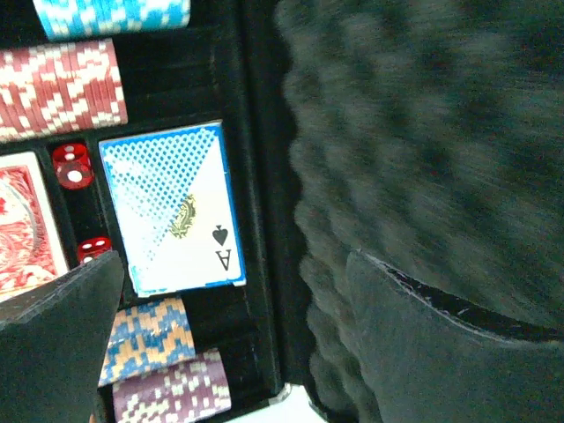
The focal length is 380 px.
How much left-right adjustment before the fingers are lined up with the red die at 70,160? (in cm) Just about 8.3 cm to the left.
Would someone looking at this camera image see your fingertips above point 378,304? Yes.
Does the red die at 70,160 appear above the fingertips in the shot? Yes.
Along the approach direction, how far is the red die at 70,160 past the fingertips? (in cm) Estimated 6.2 cm.
